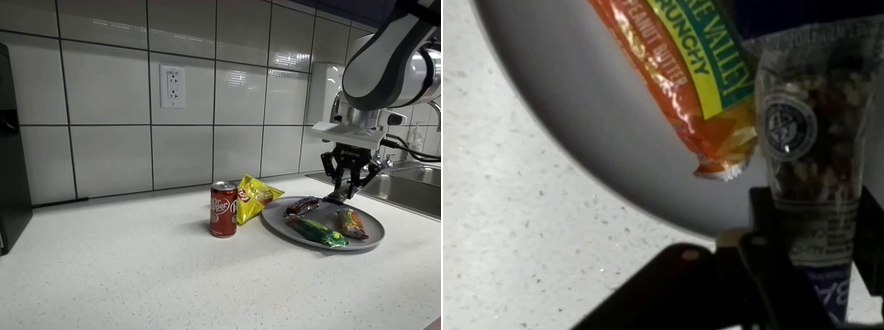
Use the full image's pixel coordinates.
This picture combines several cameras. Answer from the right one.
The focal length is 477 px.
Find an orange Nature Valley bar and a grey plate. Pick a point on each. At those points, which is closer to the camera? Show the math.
Orange Nature Valley bar: at (673, 54), depth ≈ 17.0 cm
Grey plate: at (614, 146), depth ≈ 20.1 cm
Compare the depths: 17.0 < 20.1
Closer: orange Nature Valley bar
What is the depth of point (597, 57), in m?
0.188
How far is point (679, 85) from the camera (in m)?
0.174
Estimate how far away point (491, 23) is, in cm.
16.9
